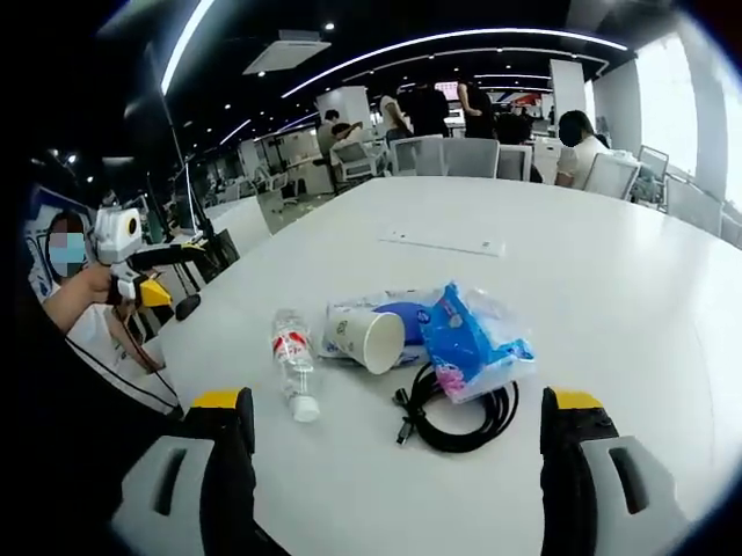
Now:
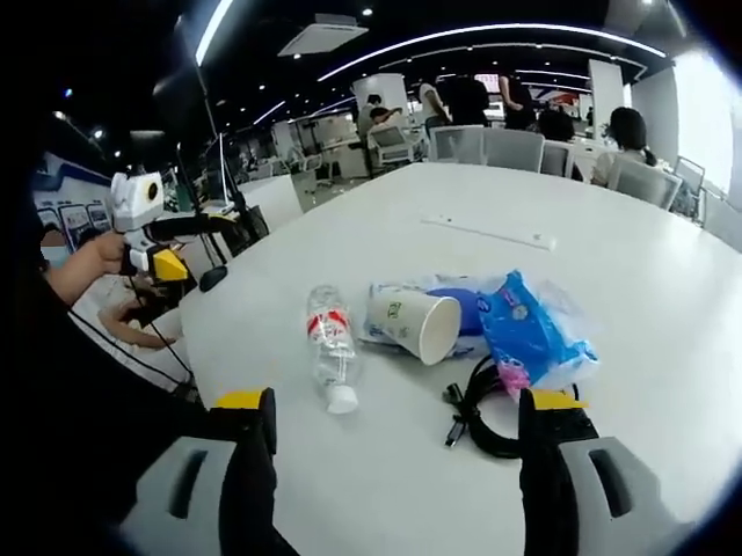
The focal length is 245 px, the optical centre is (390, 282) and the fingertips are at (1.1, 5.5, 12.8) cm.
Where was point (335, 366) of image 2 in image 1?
[298, 380]
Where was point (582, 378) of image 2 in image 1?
[522, 375]
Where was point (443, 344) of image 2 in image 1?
[388, 355]
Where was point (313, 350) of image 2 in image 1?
[279, 367]
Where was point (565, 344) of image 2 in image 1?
[491, 347]
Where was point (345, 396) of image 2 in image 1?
[307, 406]
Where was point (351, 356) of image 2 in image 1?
[310, 370]
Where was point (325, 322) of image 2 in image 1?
[287, 342]
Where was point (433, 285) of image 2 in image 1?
[383, 301]
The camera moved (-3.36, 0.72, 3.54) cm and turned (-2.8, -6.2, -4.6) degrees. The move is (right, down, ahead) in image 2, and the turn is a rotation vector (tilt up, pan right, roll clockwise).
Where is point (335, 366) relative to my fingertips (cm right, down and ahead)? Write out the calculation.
In image 1: (298, 380)
Lens distortion: too large to triangulate
Depth ≈ 24.6 cm
Right of the camera ≈ -5.8 cm
Down from the camera ≈ 8.9 cm
Offset = (right, down, depth) - fingertips = (-5.8, 8.9, 24.6) - (1.1, 5.5, 12.8) = (-6.9, 3.4, 11.8) cm
Is that point where the fingertips would close? no
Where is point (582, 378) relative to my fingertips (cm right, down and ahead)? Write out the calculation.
In image 1: (522, 375)
Lens distortion: too large to triangulate
Depth ≈ 16.3 cm
Right of the camera ≈ 18.0 cm
Down from the camera ≈ 8.9 cm
Offset = (right, down, depth) - fingertips = (18.0, 8.9, 16.3) - (1.1, 5.5, 12.8) = (16.9, 3.4, 3.5) cm
Is that point where the fingertips would close? no
